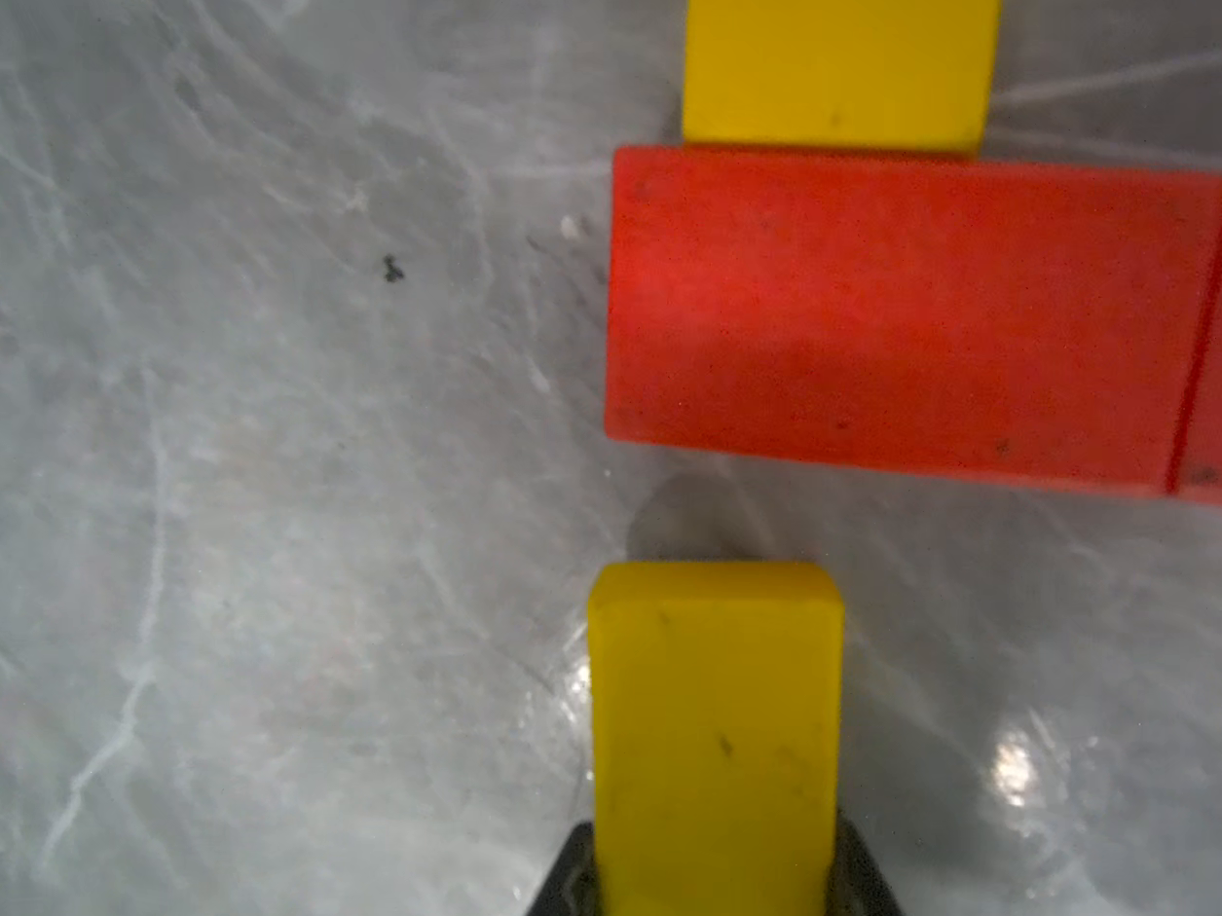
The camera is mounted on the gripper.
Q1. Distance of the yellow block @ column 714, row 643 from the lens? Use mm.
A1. 78 mm.

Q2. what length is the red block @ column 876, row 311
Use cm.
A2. That's around 5.8 cm.

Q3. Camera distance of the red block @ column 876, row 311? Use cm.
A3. 6.7 cm from the camera.

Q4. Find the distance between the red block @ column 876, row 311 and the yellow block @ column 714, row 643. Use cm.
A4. ~3.9 cm

